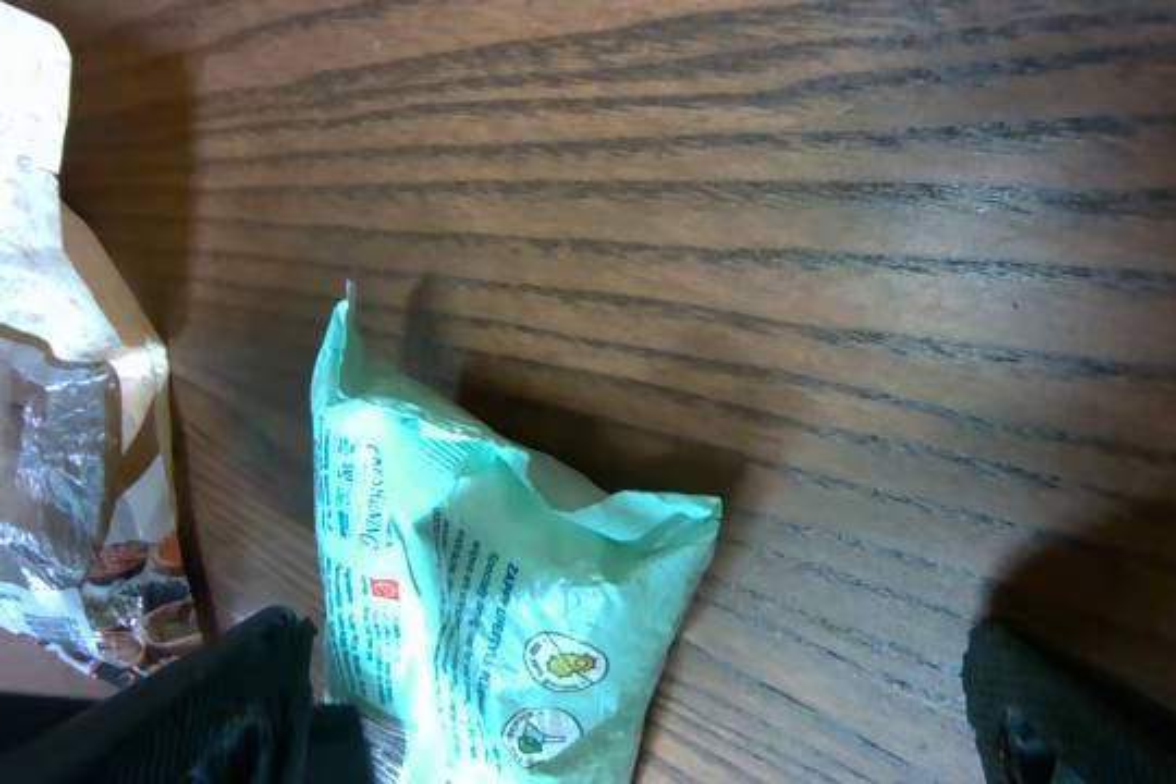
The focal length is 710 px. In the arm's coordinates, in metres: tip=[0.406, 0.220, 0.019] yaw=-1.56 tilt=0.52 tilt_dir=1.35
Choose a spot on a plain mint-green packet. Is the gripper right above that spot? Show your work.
Plain mint-green packet: at (510, 578)
Where the gripper would land: (677, 621)
Gap right in the picture ≈ -0.021 m
Gap up in the picture ≈ 0.006 m
Picture right, in the arm's axes = (cos(yaw), sin(yaw)) = (cos(-1.56), sin(-1.56)) = (0.011, -1.000)
Picture up, in the arm's axes = (-sin(yaw), cos(yaw)) = (1.000, 0.011)
Move = gap right × picture right + gap up × picture up = -0.021 × (0.011, -1.000) + 0.006 × (1.000, 0.011) = (0.006, 0.021) m
New position = tip + move = (0.406, 0.220) + (0.006, 0.021) = (0.412, 0.241) m
Length of the move = √(0.006² + 0.021²) = 0.022 m
Lined up (within 0.02 m)? 0.022 ≥ 0.02, so no
